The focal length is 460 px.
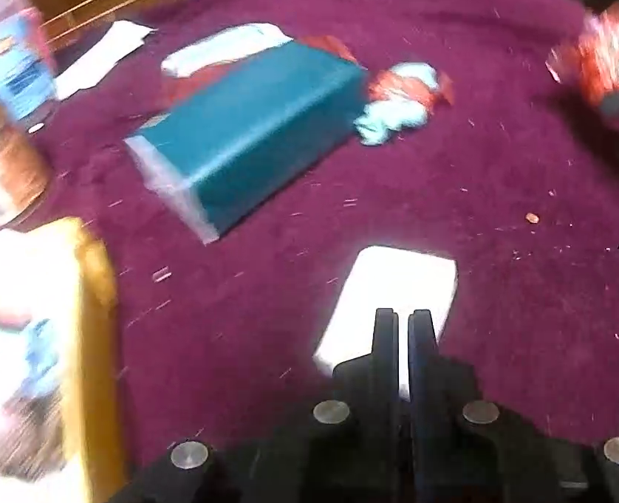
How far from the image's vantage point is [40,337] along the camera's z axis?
7.95 inches

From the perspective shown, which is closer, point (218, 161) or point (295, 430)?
point (295, 430)

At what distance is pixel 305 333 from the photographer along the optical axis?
8.95 inches

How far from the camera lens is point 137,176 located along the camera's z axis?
34.0cm

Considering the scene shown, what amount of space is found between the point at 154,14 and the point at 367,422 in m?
0.651

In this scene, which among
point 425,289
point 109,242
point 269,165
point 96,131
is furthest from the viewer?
point 96,131

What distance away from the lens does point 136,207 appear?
0.316 metres

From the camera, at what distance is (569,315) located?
195 millimetres

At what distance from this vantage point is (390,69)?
0.359 meters

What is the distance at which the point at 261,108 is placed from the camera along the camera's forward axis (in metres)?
0.268

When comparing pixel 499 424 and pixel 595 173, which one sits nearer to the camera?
pixel 499 424

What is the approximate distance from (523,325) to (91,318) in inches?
8.63

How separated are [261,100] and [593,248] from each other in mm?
217

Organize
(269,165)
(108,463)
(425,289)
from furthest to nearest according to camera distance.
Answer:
1. (269,165)
2. (425,289)
3. (108,463)

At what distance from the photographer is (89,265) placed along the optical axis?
0.246m

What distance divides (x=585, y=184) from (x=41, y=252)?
33.4 cm

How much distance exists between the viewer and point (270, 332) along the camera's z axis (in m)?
0.232

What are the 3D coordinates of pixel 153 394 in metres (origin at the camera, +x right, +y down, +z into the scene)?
(-0.084, 0.076, 0.223)

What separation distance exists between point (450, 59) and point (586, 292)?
0.804 ft

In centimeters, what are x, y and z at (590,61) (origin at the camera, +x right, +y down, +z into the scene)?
(16.7, -11.4, 21.8)

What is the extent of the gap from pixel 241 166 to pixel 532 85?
23.4cm

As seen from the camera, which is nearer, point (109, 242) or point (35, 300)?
point (35, 300)

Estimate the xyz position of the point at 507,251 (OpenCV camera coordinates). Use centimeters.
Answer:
(10.5, 0.1, 22.6)
